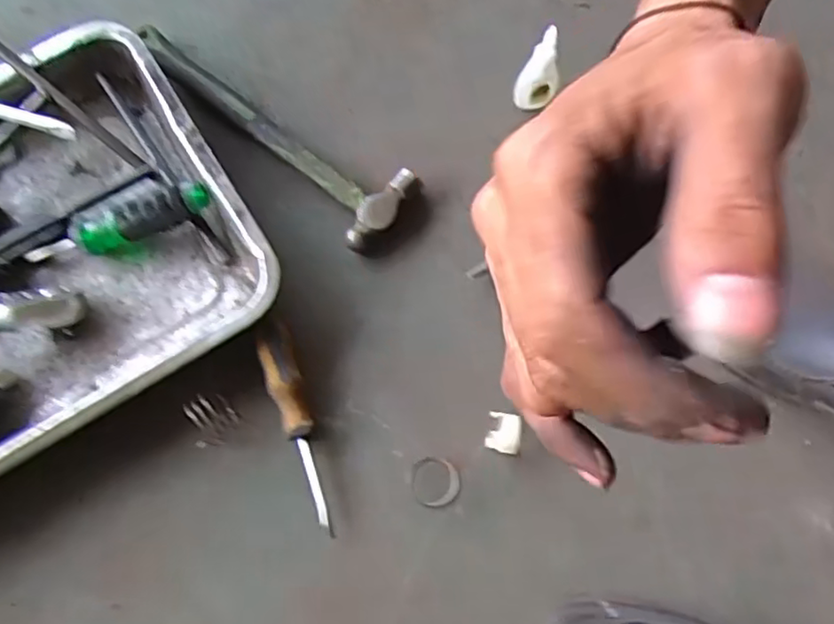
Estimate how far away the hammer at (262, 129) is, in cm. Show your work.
Edge pixels: (138, 28), (418, 183)
True size across the line of sight ≈ 26.1 cm
Size in the image = √((418 − 138)² + (183 − 28)²) = 320 px
Focal length ≈ 640 px
Distance = focal length × true size ÷ size in the image = 640 × 26.1 ÷ 320 = 52.2 cm
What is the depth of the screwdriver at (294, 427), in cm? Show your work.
Edge pixels: (267, 320), (322, 527)
True size across the line of sight ≈ 15.2 cm
Size in the image = √((322 − 267)² + (527 − 320)²) = 214 px
Distance = focal length × true size ÷ size in the image = 640 × 15.2 ÷ 214 = 45.5 cm
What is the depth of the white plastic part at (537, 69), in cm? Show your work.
Edge pixels: (557, 30), (514, 104)
True size across the line of sight ≈ 6.8 cm
Size in the image = √((557 − 514)² + (104 − 30)²) = 86 px
Distance = focal length × true size ÷ size in the image = 640 × 6.8 ÷ 86 = 50.6 cm
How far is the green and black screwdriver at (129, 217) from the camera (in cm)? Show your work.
Edge pixels: (32, 262), (201, 182)
True size across the line of sight ≈ 14.1 cm
Size in the image = √((201 − 32)² + (262 − 182)²) = 187 px
Distance = focal length × true size ÷ size in the image = 640 × 14.1 ÷ 187 = 48.3 cm
